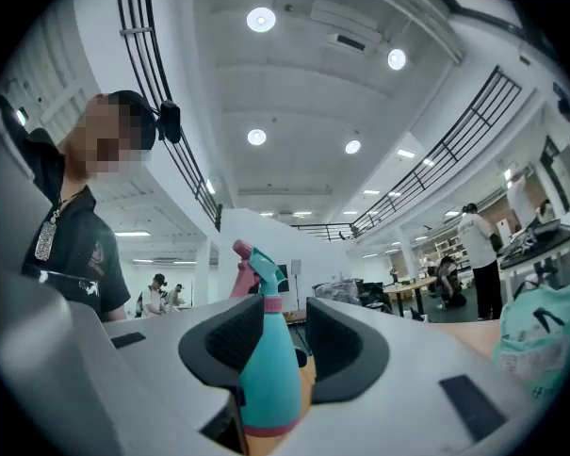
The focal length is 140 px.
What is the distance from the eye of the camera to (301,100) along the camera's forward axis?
268.4 cm

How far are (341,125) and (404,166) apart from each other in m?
2.90

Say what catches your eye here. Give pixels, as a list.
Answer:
- bottle (268,384)

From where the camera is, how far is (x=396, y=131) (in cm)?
308.3

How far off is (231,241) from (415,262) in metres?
4.84

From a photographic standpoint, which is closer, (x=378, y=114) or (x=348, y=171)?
(x=378, y=114)

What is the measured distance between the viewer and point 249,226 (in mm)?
3761

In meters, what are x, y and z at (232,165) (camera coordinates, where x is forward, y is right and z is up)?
(4.113, -1.658, 1.967)

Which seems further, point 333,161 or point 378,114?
point 333,161

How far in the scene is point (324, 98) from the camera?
8.651ft

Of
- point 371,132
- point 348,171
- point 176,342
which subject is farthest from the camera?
point 348,171

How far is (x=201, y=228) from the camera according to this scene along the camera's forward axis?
8.724 ft

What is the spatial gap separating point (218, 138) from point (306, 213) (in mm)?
4553

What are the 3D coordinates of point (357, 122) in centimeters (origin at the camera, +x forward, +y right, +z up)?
(310.0, 197.8, 289.8)

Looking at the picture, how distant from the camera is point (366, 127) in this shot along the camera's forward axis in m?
3.20

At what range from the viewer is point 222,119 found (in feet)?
9.46

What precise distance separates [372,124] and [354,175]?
6.244 feet

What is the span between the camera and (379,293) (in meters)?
2.35
